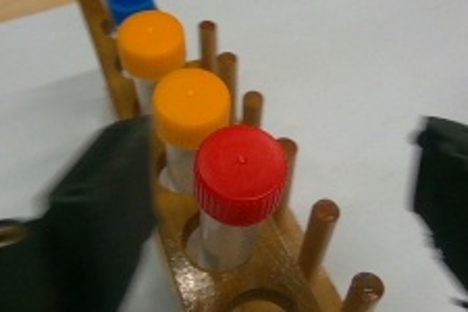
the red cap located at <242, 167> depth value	10.0 centimetres
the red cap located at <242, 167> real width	1.9 centimetres
